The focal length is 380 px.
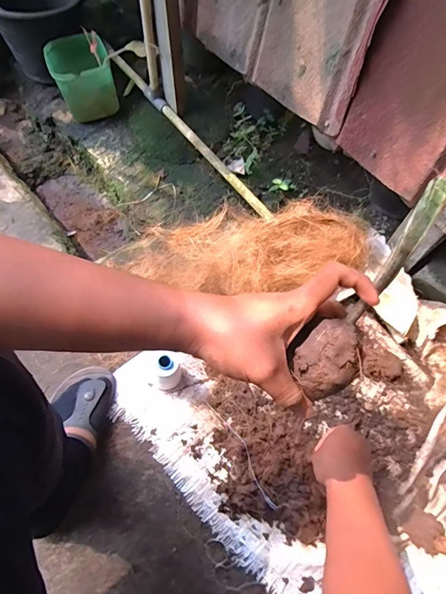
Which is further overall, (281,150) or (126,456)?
(281,150)

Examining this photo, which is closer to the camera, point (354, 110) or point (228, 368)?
point (228, 368)

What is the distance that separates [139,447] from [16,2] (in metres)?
1.120

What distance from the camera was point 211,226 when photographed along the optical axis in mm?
870

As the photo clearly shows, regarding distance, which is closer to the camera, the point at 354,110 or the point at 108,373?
the point at 354,110

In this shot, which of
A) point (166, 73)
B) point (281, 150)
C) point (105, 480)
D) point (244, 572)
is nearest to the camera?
point (244, 572)

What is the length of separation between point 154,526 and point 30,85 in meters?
1.197

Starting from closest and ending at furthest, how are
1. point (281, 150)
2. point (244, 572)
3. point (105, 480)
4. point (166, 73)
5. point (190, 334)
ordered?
point (190, 334)
point (244, 572)
point (105, 480)
point (166, 73)
point (281, 150)

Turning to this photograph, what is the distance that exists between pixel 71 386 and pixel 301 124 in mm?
863

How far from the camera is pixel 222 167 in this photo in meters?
0.890

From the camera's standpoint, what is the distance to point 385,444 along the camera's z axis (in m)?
0.684

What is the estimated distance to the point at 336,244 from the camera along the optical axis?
2.316ft

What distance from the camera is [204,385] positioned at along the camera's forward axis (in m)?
0.720

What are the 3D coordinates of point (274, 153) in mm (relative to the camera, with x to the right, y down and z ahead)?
(134, -375, 979)

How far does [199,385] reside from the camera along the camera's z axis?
28.39 inches

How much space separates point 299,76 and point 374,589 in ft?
2.400

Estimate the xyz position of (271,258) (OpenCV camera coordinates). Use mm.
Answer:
(94, -76, 731)

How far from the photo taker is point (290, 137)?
3.285ft

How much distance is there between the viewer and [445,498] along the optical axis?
25.18 inches

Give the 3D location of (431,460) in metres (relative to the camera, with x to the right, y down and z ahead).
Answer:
(0.370, 0.290, 0.669)

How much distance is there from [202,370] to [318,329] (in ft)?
1.520

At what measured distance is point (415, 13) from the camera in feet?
1.577

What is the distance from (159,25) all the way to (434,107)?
597mm
